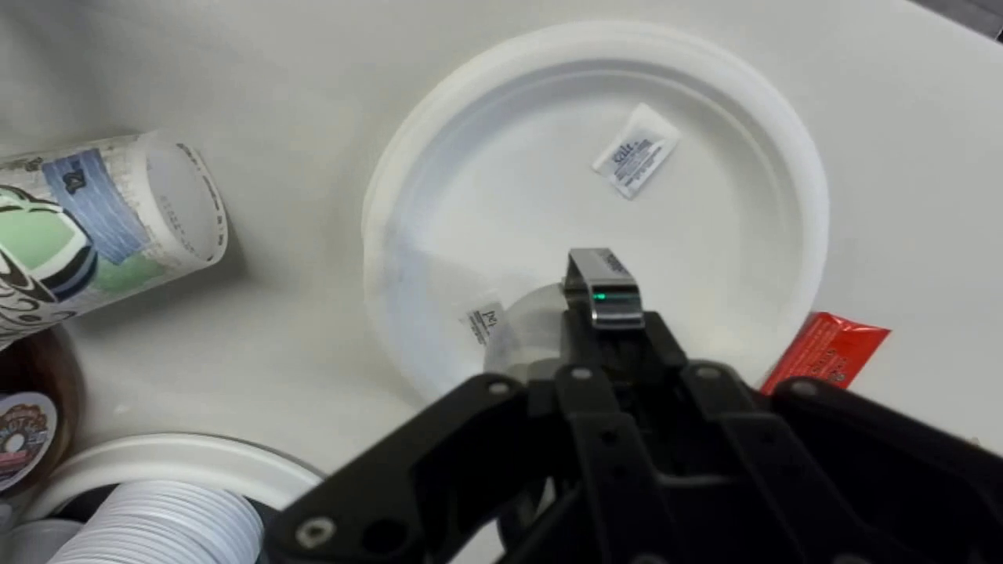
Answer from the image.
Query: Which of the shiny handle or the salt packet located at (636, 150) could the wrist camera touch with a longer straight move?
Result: the salt packet
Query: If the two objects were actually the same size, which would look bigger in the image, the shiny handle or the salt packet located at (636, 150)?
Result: the shiny handle
